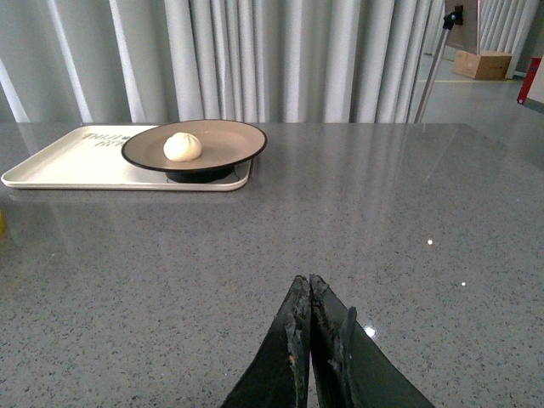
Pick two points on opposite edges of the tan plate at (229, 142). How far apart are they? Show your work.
Physical size ≈ 22.0 cm
Opposite edges: (123, 155), (265, 137)
Size in pixels = √((265 - 123)² + (155 - 137)²) = 143 px
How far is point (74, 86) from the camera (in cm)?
75.8
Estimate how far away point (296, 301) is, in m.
0.084
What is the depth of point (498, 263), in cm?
35.8
